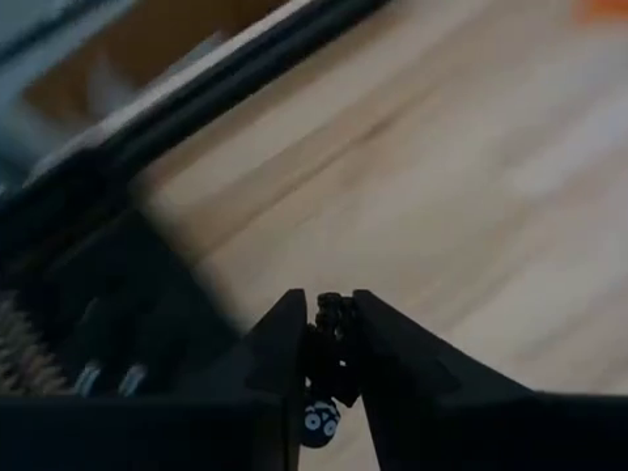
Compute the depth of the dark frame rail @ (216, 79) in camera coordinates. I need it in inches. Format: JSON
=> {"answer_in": 9.6}
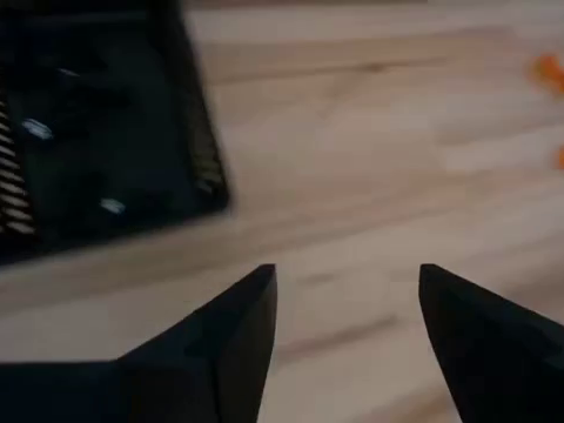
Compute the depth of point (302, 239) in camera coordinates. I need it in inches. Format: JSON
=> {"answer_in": 9.7}
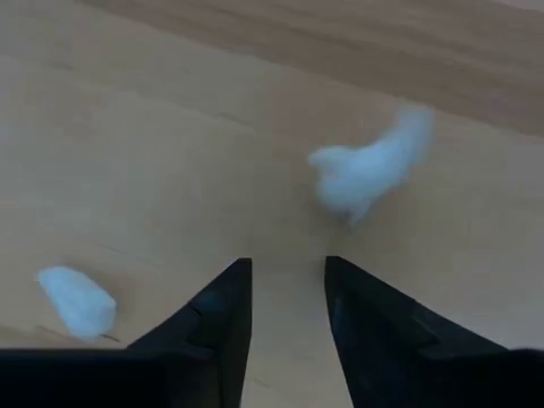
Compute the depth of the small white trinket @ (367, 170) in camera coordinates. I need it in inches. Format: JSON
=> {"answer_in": 4.0}
